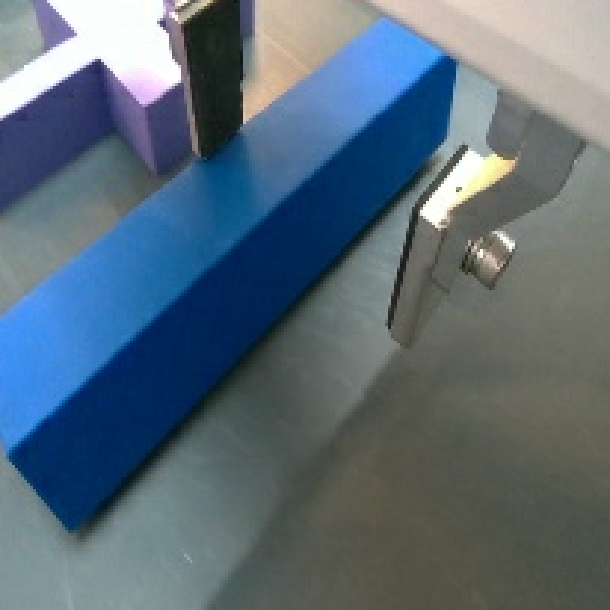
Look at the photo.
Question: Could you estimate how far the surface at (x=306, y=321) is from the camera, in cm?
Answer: 18.3 cm

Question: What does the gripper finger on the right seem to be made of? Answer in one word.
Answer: Metal

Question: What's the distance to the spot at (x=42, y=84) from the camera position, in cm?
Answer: 18.4 cm

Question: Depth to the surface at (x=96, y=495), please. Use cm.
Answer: 13.6 cm

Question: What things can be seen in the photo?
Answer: A long blue block, part of a purple block, and two gripper fingers are in view over a grey surface.

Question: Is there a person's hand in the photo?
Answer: No, there is no person's hand in view.

